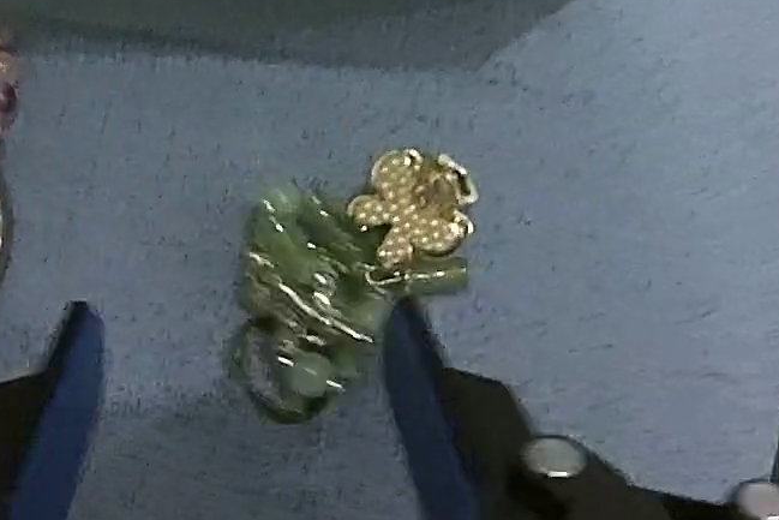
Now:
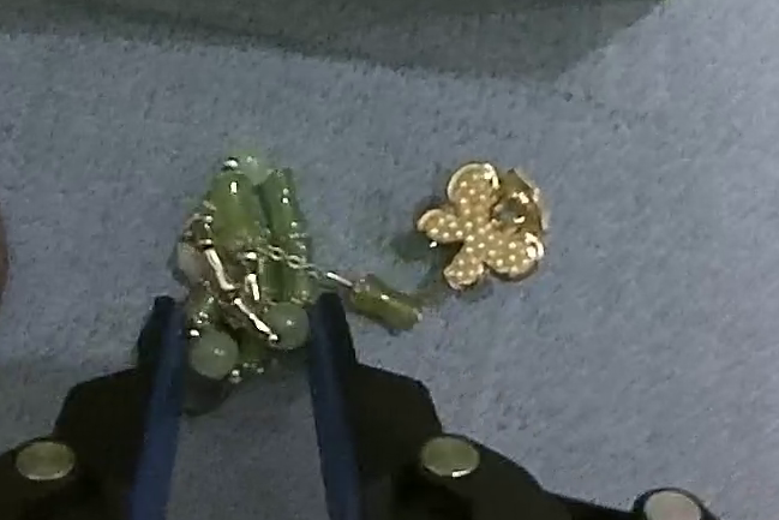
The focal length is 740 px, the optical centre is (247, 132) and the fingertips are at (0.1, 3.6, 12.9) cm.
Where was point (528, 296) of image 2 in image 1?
[461, 271]
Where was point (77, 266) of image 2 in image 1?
[47, 263]
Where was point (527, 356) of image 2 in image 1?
[463, 329]
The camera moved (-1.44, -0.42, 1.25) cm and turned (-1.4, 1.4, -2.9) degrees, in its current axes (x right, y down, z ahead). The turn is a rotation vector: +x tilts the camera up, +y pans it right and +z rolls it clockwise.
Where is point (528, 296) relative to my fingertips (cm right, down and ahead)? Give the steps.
Same point in image 1: (461, 271)
Lens distortion: too large to triangulate
Estimated depth: about 12.4 cm
Right of the camera: about 5.1 cm
Down from the camera: about 2.9 cm
Offset = (right, down, depth) - fingertips = (5.1, 2.9, 12.4) - (0.1, 3.6, 12.9) = (5.0, -0.7, -0.5) cm
Would the fingertips close on that exact spot? maybe
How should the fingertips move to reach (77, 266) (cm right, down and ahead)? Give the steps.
Same point in image 1: (47, 263)
Lens distortion: small
With the camera's turn undone = (47, 263) rotated by (1.4, -1.4, 2.9) degrees = (22, 235)
Parallax in x = 22 - 77 = -55 px
Pixels from centre = 22 - 247 = -225 px
Depth = (focal length * move right - pixels from centre * move ahead) / parallax = (740 * (-1.44) - (-225) * 1.25) / (-55) = (-1065.6 - (-281.25)) / (-55) = -784.35 / (-55) = 14.3 cm
Right of the camera: about -3.4 cm
Down from the camera: about 2.7 cm
Offset = (right, down, depth) - fingertips = (-3.4, 2.7, 14.3) - (0.1, 3.6, 12.9) = (-3.5, -0.9, 1.4) cm
Would the fingertips close on that exact spot? no
